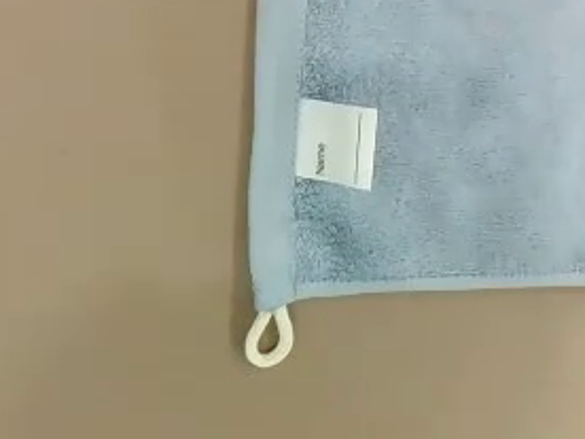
camera depth of pixel (x=58, y=253) (cm):
29.3
depth of pixel (x=467, y=268) (cm):
34.1
pixel (x=513, y=437) or pixel (x=179, y=51) in front:
pixel (x=179, y=51)
pixel (x=232, y=227) z-depth (cm):
30.8
distance camera to pixel (x=363, y=242) (cm):
32.3
measured depth of pixel (x=185, y=314) (cm):
31.6
direct distance pixel (x=179, y=51)–pixel (x=363, y=242) (cm):
11.1
